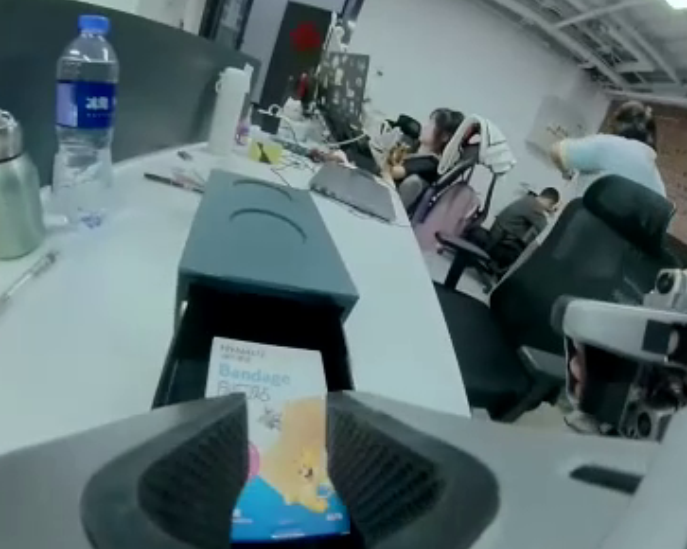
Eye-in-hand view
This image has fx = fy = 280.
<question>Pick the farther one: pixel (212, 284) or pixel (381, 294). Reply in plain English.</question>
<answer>Pixel (381, 294).</answer>
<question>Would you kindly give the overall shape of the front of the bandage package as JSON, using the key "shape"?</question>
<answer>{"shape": "rectangular"}</answer>
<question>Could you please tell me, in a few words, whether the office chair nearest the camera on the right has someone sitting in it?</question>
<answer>No, it's empty.</answer>
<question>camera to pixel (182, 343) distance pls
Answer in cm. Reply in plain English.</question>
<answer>Its depth is about 17.2cm.</answer>
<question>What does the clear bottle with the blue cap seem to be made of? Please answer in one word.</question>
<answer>Plastic</answer>
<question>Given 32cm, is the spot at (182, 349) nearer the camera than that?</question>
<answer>yes</answer>
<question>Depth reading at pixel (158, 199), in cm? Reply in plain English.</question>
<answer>Roughly 36.1cm from the viewpoint.</answer>
